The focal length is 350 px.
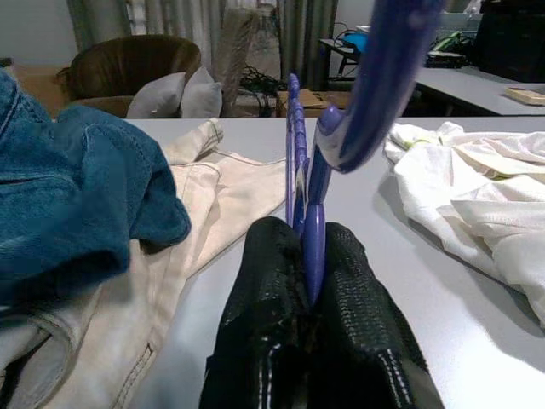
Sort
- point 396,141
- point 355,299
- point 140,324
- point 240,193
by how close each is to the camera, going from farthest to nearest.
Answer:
point 396,141
point 240,193
point 140,324
point 355,299

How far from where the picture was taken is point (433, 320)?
24.8 centimetres

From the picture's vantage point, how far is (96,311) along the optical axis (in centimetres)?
18.7

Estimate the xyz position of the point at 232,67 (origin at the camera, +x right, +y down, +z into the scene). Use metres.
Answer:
(-0.141, -0.485, 1.249)

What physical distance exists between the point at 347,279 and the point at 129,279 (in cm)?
18.6

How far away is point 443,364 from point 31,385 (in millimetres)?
225

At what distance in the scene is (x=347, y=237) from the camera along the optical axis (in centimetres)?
7.8

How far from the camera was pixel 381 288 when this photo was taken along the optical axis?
0.068 metres

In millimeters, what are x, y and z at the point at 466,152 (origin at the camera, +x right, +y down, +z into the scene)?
(259, -65, 459)

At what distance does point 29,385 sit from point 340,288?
160 mm

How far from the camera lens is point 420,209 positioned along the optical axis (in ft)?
1.126

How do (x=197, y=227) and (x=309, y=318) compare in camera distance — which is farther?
(x=197, y=227)

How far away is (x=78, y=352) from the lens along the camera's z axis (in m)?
0.170

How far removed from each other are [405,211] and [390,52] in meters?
0.330

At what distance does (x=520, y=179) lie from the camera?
31.2cm

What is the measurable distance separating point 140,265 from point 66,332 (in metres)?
0.069

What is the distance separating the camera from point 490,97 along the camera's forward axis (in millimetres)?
862

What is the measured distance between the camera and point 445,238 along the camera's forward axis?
0.314 m

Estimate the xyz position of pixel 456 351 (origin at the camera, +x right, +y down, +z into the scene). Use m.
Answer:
(0.122, 0.098, 0.227)

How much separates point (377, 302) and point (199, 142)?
1.374ft

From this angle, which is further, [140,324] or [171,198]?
[171,198]

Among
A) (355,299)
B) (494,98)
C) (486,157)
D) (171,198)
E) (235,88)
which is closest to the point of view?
(355,299)

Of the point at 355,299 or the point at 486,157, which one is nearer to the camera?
the point at 355,299
